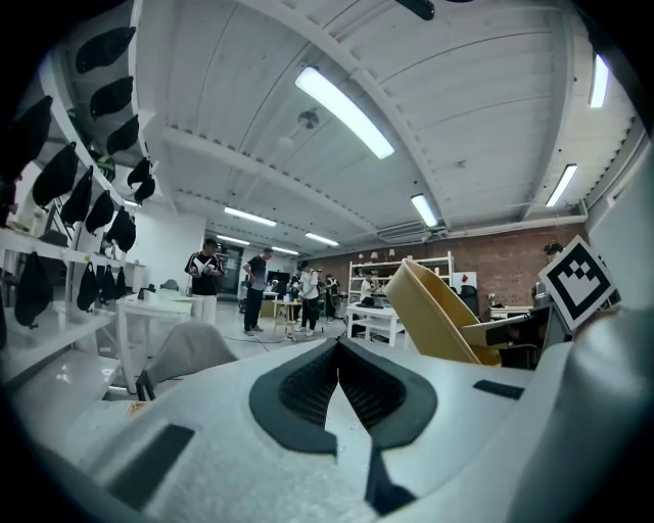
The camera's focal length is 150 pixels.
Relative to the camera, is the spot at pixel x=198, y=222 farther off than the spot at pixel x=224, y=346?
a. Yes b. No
a.
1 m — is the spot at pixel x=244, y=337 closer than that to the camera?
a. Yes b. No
b.
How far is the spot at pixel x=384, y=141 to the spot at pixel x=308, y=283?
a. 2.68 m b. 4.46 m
a.
